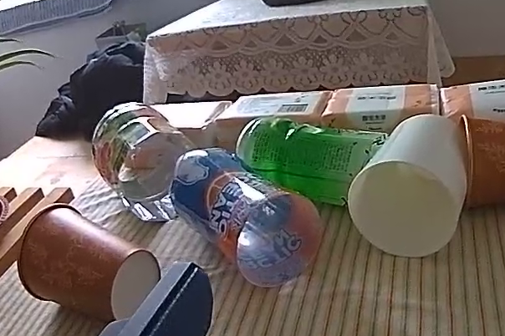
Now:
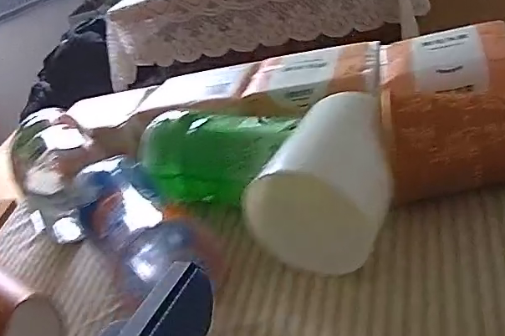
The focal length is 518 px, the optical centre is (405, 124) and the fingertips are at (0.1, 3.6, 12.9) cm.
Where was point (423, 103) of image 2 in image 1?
[495, 126]
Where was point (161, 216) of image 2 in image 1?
[270, 197]
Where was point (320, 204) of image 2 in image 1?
[417, 194]
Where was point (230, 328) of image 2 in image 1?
[325, 294]
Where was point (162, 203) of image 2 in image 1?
[265, 188]
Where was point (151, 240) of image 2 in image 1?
[260, 215]
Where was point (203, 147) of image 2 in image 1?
[299, 148]
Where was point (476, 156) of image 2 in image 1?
out of view
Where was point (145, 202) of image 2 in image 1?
[251, 185]
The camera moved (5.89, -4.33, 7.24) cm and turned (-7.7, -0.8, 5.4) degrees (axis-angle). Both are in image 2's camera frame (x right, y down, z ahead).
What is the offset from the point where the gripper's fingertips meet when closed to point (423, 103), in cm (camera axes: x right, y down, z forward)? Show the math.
In image 1: (495, 126)
Lens distortion: small
Without the rotation = (495, 126) rotated by (7.7, 0.8, -5.4) degrees = (500, 47)
Shift in x = 500 - 423 = 77 px
Pixels from centre = 500 - 405 = 95 px
Depth = (focal length * move right - pixels from centre * move ahead) / shift = (518 * 5.89 - 95 * 7.24) / 77 = (3051.02 - 687.8) / 77 = 2363.22 / 77 = 30.7 cm
Right of the camera = (x - centre x) * depth / focal length = (423 - 405) * 30.7 / 518 = 1.1 cm
Down from the camera = (y - centre y) * depth / focal length = (103 - 124) * 30.7 / 518 = -1.2 cm
Offset = (right, down, depth) - fingertips = (1.1, -1.2, 30.7) - (0.1, 3.6, 12.9) = (1.0, -4.8, 17.8) cm
Is that point where the fingertips would close? no
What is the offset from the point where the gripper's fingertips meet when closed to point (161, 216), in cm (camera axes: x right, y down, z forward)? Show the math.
In image 1: (270, 197)
Lens distortion: too large to triangulate
Depth by eye ~ 25.6 cm
Right of the camera ~ -13.2 cm
Down from the camera ~ 5.0 cm
Offset = (right, down, depth) - fingertips = (-13.2, 5.0, 25.6) - (0.1, 3.6, 12.9) = (-13.3, 1.4, 12.7) cm
Is that point where the fingertips would close? no
